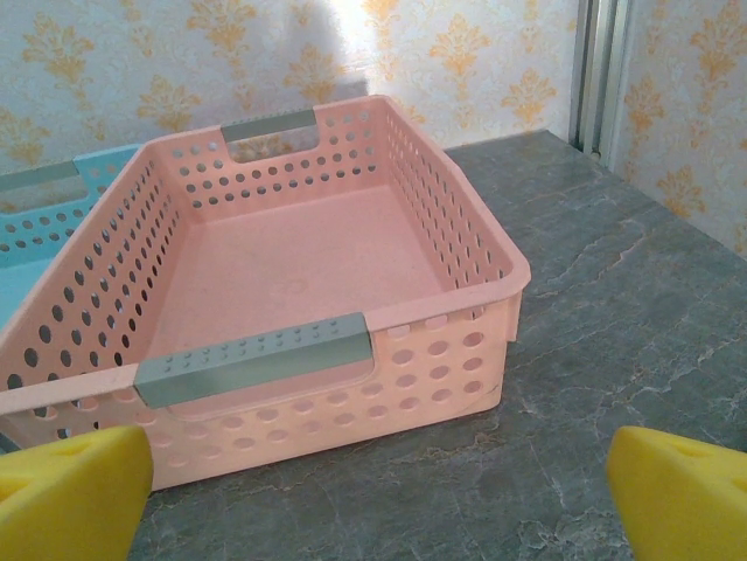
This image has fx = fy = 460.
For the pink basket at [195, 316] and the grey strip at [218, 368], the object farther from the fingertips of the gripper is the pink basket.
the blue basket at [32, 234] is the destination; in depth from the camera, the grey strip goes farther
The sideways direction that takes the gripper toward the blue basket at [32, 234] is left.
